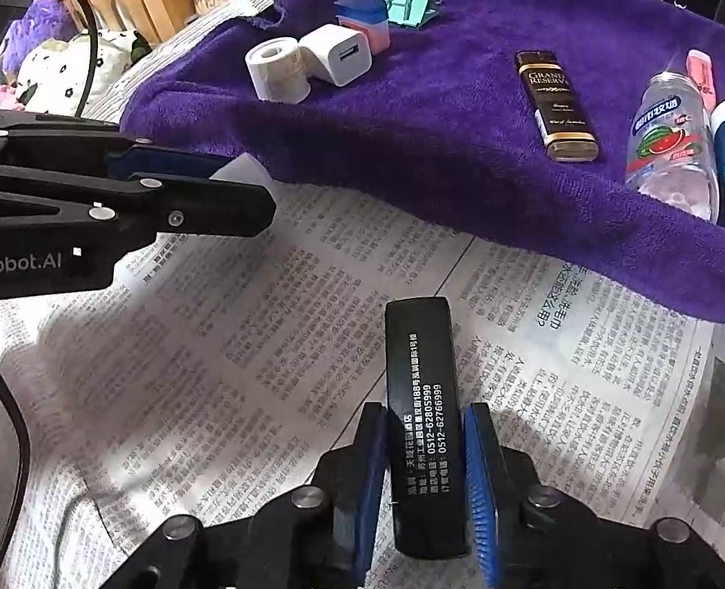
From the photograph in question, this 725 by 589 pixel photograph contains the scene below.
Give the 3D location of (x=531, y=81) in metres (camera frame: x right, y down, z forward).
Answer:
(0.078, -0.104, 0.174)

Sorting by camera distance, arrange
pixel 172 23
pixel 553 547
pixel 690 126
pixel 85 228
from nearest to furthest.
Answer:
pixel 553 547
pixel 85 228
pixel 690 126
pixel 172 23

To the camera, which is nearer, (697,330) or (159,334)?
(697,330)

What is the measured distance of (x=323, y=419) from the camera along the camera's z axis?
0.433 feet

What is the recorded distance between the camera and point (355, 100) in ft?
0.66

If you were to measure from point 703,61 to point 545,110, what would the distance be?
139 millimetres

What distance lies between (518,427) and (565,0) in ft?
0.89

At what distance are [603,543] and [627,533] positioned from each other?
0.037 ft

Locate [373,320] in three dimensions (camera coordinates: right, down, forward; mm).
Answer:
(4, 9, 146)

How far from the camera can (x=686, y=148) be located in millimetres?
109

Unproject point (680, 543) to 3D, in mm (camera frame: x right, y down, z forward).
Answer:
(56, 46, 51)

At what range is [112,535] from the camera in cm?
11.5

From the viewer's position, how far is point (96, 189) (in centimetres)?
9.7

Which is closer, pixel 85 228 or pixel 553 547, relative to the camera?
pixel 553 547

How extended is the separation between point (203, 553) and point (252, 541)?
0.01 meters

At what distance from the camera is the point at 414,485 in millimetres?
107

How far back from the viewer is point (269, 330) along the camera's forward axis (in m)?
0.15

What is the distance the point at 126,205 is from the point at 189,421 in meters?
0.08

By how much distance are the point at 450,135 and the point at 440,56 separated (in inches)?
4.55

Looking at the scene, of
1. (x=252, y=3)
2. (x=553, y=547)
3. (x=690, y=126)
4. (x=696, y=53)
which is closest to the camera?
(x=553, y=547)

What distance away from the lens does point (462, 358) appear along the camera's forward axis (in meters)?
0.13

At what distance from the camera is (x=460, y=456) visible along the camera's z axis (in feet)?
0.35

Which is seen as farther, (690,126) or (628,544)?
(690,126)
